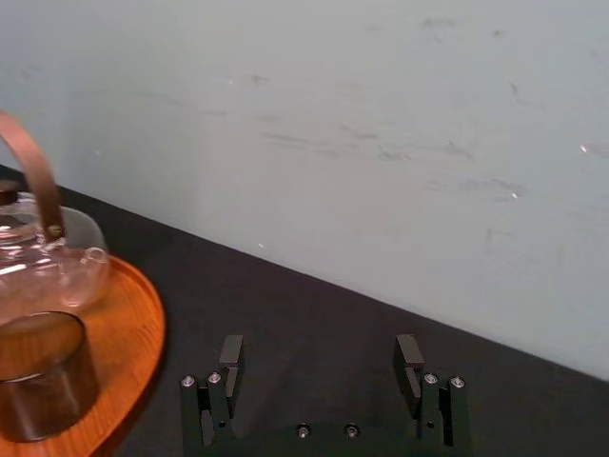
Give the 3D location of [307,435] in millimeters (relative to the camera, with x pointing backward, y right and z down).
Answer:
(-122, 0, 66)

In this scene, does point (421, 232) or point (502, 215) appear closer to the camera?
point (502, 215)

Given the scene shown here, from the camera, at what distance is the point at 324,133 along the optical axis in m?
0.393

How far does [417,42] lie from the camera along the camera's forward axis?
0.327m

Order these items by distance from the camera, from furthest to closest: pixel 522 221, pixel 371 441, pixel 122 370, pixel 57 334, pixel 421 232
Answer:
1. pixel 421 232
2. pixel 522 221
3. pixel 122 370
4. pixel 57 334
5. pixel 371 441

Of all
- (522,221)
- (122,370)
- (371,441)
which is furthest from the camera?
(522,221)

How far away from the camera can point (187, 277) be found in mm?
434

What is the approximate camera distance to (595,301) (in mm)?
343

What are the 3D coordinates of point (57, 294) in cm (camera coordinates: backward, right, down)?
(-32.2, -21.6, 5.2)

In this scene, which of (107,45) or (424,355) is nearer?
(424,355)

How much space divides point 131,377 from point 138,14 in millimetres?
404

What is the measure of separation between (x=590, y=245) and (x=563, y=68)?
0.502 ft

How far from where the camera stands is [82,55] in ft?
1.640

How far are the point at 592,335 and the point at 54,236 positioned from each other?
1.628ft

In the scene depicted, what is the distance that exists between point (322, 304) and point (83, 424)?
0.239 meters

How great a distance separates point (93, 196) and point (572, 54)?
63.8 cm

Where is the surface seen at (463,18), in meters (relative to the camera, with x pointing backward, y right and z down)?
(-0.306, 0.130, -0.178)

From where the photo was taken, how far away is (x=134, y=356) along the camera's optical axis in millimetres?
321

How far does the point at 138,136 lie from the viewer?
50.9 centimetres

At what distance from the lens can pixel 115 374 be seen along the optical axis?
30.4 cm

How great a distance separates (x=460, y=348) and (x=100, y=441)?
315mm

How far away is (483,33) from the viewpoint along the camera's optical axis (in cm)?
30.5

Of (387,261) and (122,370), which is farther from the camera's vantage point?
(387,261)
